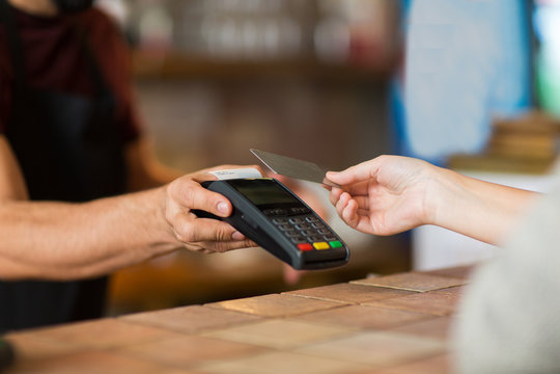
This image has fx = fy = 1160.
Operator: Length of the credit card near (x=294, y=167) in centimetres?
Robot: 8.4
